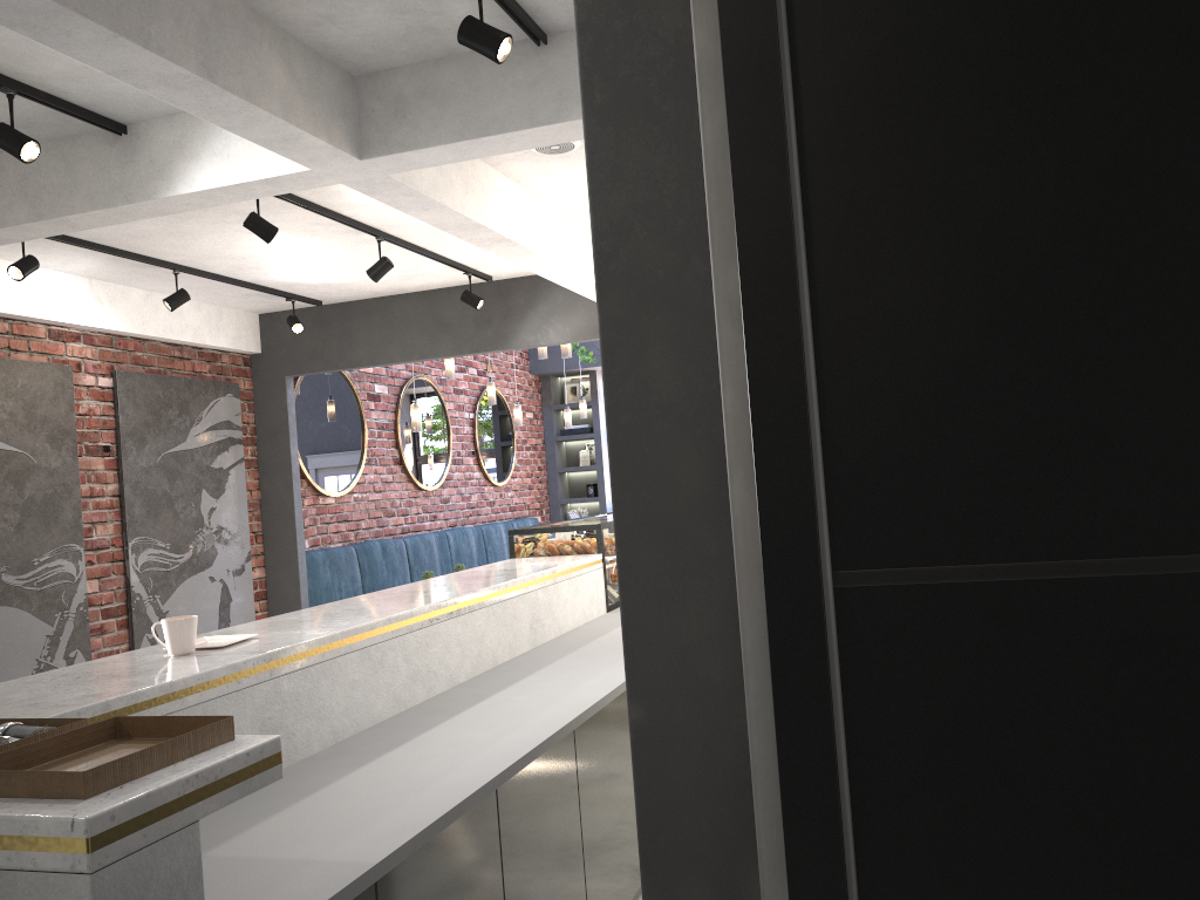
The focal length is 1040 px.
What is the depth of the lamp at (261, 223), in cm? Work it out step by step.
Opposite edges: (249, 213), (277, 233)
True size ≈ 15.5 cm
Size in pixels = √((277 − 249)² + (233 − 213)²) = 34 px
Depth = focal length × true size ÷ size in pixels = 1040 × 15.5 ÷ 34 = 474.1 cm
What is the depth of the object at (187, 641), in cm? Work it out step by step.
Opposite edges: (159, 644), (256, 634)
True size ≈ 26.2 cm
Size in pixels = √((256 − 159)² + (644 − 634)²) = 98 px
Depth = focal length × true size ÷ size in pixels = 1040 × 26.2 ÷ 98 = 278.0 cm
